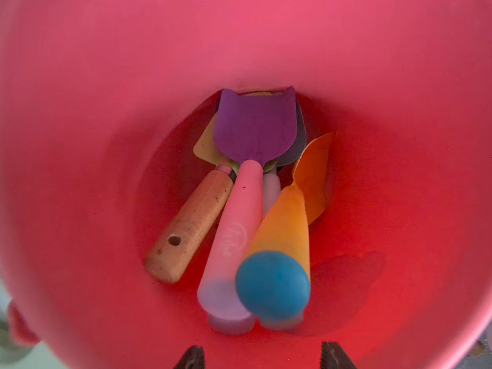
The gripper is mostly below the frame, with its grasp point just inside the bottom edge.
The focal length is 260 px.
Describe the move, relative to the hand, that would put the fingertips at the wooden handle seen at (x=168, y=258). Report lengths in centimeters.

5.1 to the left, 0.5 up and 5.3 forward

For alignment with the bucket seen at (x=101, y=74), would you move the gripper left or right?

left

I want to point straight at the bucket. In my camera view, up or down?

up

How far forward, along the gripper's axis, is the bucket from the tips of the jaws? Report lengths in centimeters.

6.2

